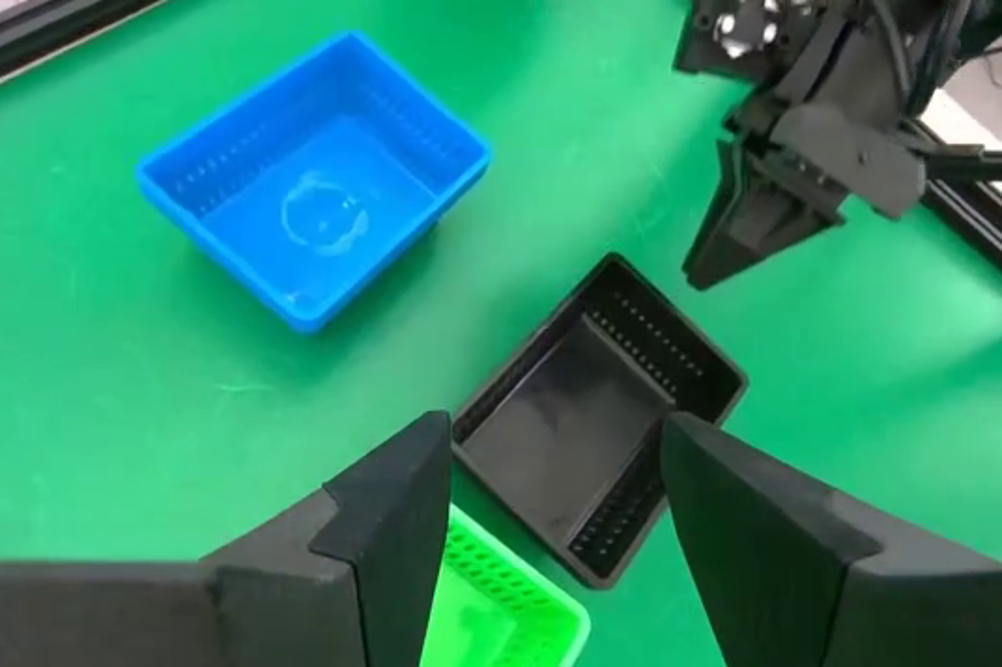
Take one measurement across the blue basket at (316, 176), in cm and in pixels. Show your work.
Actual size ≈ 11.6 cm
Opposite edges: (243, 97), (399, 253)
Size in pixels = √((399 - 243)² + (253 - 97)²) = 221 px
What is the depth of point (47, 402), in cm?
29.8
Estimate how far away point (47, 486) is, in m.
0.29
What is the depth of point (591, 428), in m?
0.38
